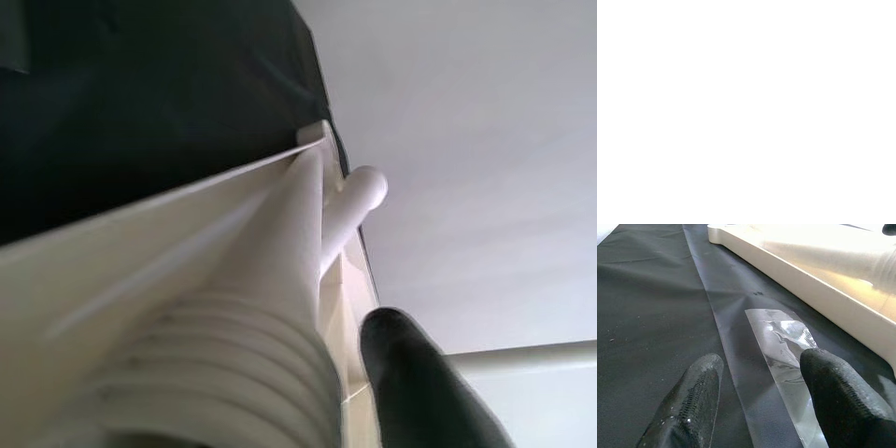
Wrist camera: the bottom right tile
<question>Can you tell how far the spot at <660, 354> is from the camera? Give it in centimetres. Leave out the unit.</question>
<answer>18.2</answer>
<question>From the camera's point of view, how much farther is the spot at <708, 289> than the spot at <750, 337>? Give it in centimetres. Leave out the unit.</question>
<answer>7.6</answer>
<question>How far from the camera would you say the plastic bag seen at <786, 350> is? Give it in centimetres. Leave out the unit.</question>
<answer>18.5</answer>
